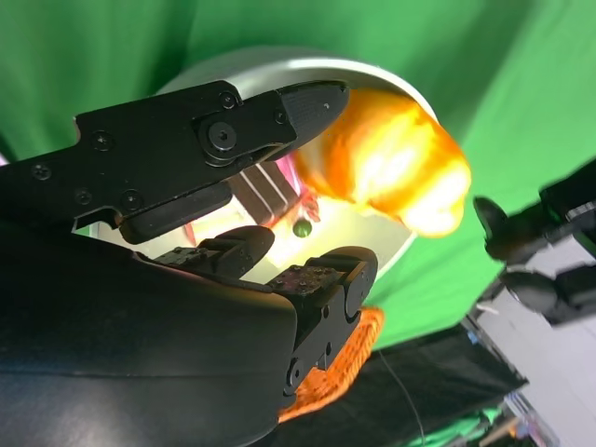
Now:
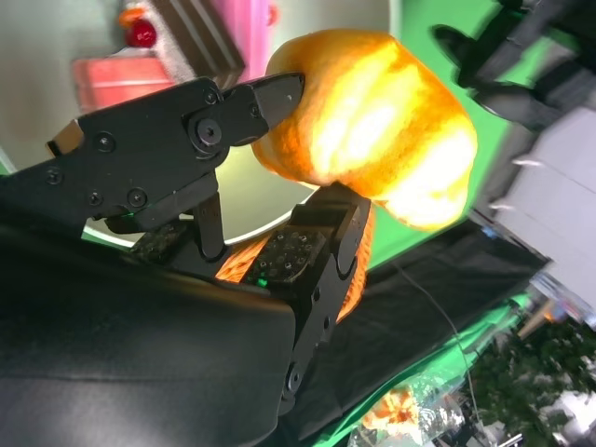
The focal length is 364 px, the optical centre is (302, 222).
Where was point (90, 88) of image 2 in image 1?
hidden
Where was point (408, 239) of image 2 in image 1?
[398, 336]
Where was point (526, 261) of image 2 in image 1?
[504, 377]
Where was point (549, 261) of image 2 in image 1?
[526, 382]
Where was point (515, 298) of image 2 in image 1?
[486, 412]
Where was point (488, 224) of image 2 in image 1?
[474, 330]
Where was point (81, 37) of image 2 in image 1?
hidden
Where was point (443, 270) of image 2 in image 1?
[422, 366]
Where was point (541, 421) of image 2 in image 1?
out of view
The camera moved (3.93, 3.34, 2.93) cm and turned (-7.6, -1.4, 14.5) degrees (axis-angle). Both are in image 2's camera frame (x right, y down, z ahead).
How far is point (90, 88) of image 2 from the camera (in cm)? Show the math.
In image 1: hidden, so can't triangulate
Depth by eye ≈ 19.0 cm
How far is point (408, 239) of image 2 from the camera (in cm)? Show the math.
In image 1: (398, 336)
Lens distortion: small
Without the rotation = (398, 336) rotated by (7.6, 1.4, -14.5) degrees = (424, 258)
Parallax in y = 258 − 239 = 19 px
Pixels from centre = 258 − 222 = 36 px
Depth = (focal length × move down − pixels from centre × move ahead) ÷ parallax = (364 × 3.34 − 36 × 2.93) ÷ 19 = (1215.76 − 105.48) ÷ 19 = 1110.28 ÷ 19 = 58.4 cm
